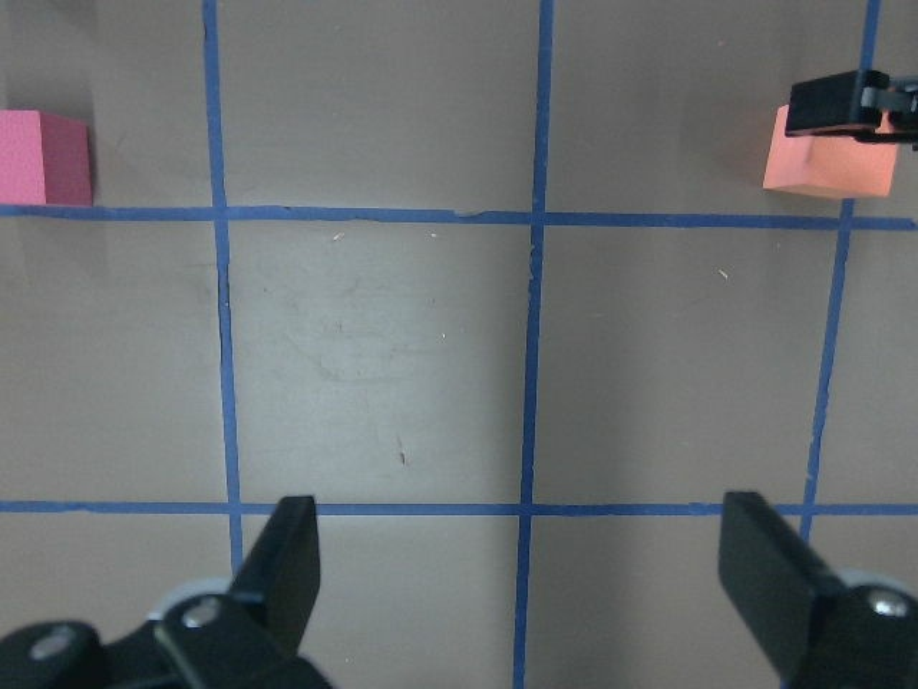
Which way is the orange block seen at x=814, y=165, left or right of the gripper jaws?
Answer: right
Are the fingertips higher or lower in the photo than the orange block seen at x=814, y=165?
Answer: lower
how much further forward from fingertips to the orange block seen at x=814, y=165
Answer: approximately 0.319 m
